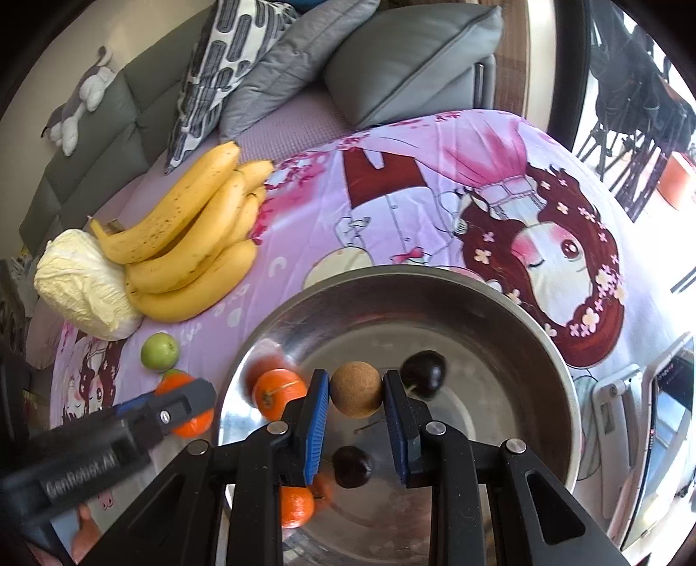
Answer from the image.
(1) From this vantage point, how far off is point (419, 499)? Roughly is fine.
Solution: 13 cm.
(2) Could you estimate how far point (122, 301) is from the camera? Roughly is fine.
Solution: 22 cm.
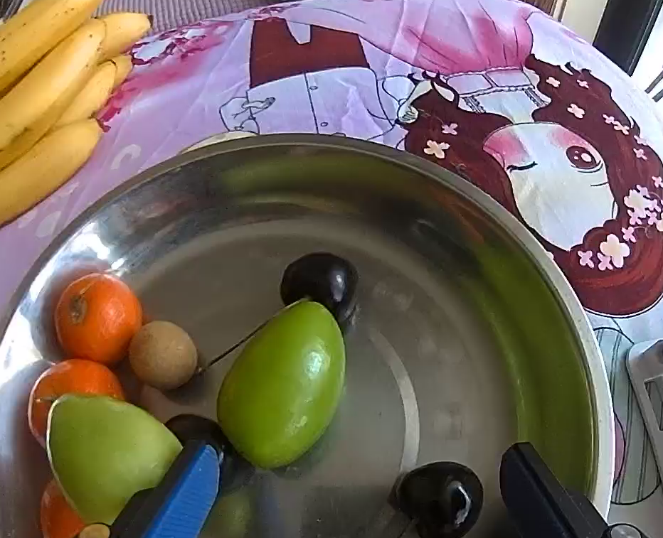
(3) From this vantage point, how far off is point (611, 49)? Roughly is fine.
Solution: 63 cm.
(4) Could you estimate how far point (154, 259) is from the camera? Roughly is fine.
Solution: 19 cm.
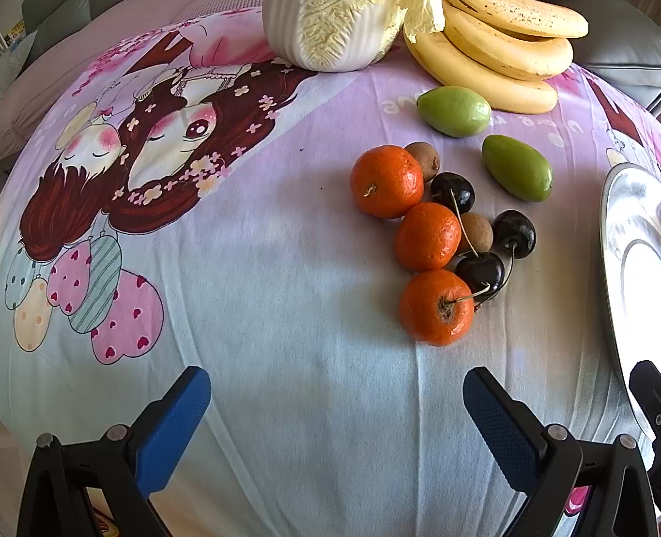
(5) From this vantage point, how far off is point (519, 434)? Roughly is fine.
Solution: 6 cm.
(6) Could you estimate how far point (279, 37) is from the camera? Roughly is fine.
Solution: 18 cm.
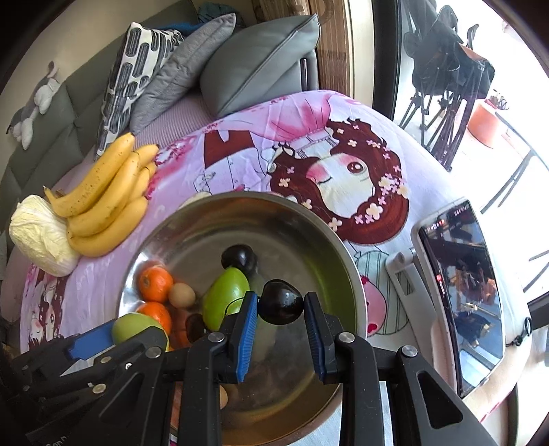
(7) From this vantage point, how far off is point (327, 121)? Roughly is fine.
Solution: 28 cm.
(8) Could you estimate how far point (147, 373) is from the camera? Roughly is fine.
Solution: 5 cm.
